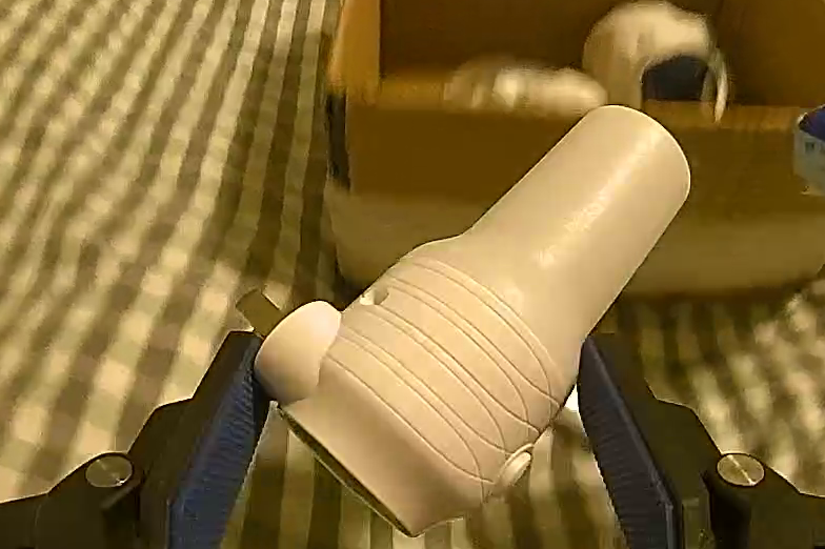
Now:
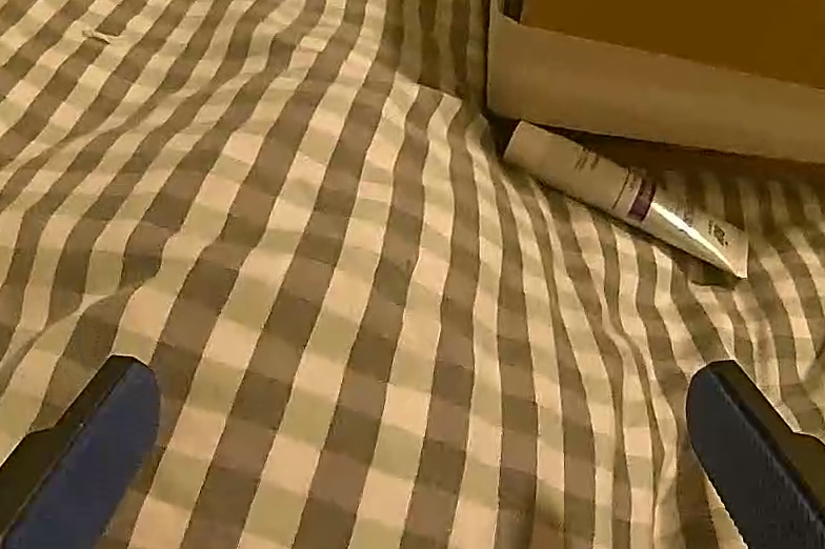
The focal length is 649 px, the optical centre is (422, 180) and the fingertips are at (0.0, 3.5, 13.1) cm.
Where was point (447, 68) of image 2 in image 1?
[291, 226]
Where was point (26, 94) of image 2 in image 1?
out of view
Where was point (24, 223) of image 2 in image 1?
out of view
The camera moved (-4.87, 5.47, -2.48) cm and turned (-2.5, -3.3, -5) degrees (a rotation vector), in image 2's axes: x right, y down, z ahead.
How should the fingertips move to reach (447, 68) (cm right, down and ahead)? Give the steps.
In image 1: (291, 226)
Lens distortion: small
With the camera's turn undone = (291, 226) rotated by (2.5, 3.3, 5) degrees = (327, 187)
Disparity in x = 327 - 447 = -120 px
Pixels from centre = 327 - 422 = -95 px
Depth = (focal length × move right - pixels from centre × move ahead) / disparity = (649 × (-4.87) - (-95) × (-2.48)) / (-120) = (-3160.63 - 235.6) / (-120) = -3396.23 / (-120) = 28.3 cm
Right of the camera = (x - centre x) × depth / focal length = (447 - 422) × 28.3 / 649 = 1.1 cm
Down from the camera = (y - centre y) × depth / focal length = (68 - 180) × 28.3 / 649 = -4.9 cm
From the fingertips = (right, down, depth) - fingertips = (1.1, -4.9, 28.3) - (0.0, 3.5, 13.1) = (1.1, -8.4, 15.2) cm
Would closing now pinch that exact spot? no
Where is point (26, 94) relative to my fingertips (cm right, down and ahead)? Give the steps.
In image 1: out of view, so can't triangulate
Depth ≈ 18.8 cm
Right of the camera ≈ -13.4 cm
Down from the camera ≈ -2.9 cm
From the fingertips = (right, down, depth) - fingertips = (-13.4, -2.9, 18.8) - (0.0, 3.5, 13.1) = (-13.4, -6.4, 5.7) cm
Would closing now pinch that exact spot? no
